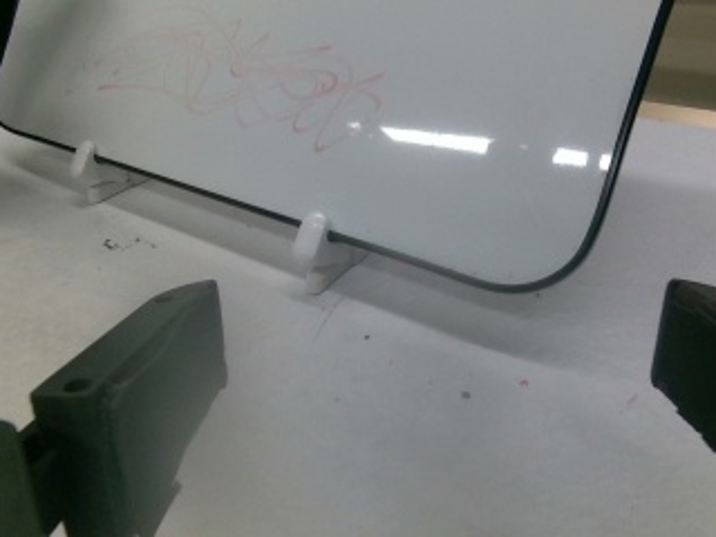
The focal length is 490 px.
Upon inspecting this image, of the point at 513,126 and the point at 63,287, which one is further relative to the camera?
the point at 63,287

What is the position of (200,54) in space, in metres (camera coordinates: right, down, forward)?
(-0.081, -0.111, 0.258)

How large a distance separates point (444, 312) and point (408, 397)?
46 mm

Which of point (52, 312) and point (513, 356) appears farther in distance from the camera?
point (52, 312)

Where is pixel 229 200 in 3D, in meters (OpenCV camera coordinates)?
(-0.061, -0.033, 0.238)

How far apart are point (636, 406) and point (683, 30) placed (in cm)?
143.0

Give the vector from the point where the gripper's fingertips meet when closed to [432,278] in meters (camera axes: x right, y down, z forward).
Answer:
(0.017, -0.002, 0.109)

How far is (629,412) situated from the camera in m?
0.157

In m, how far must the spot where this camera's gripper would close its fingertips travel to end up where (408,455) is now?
0.068

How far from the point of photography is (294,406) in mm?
173

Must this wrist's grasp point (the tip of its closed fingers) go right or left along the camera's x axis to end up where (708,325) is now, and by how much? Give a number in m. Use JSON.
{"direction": "right", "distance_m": 0.041}

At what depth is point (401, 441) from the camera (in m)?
0.157

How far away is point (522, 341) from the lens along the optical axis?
0.186 m

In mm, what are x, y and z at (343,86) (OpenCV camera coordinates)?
(-6, -80, 214)

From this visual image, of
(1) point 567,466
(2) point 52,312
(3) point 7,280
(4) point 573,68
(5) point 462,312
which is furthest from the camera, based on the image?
(3) point 7,280

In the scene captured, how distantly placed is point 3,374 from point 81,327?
31 mm

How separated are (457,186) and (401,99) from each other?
4.6 centimetres

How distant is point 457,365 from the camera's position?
0.180 meters

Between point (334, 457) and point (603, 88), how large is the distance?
0.154 meters

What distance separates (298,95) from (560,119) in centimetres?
11.7

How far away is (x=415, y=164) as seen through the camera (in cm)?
19.3

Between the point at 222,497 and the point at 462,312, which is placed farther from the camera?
the point at 462,312

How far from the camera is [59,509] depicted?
6.4 cm

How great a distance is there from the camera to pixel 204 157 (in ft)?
0.814

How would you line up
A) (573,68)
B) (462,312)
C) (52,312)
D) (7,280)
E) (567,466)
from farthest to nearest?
(7,280) → (52,312) → (462,312) → (573,68) → (567,466)

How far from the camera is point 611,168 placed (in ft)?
0.521

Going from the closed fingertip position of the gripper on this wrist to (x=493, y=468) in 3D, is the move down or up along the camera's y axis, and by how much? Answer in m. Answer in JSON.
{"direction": "down", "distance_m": 0.055}
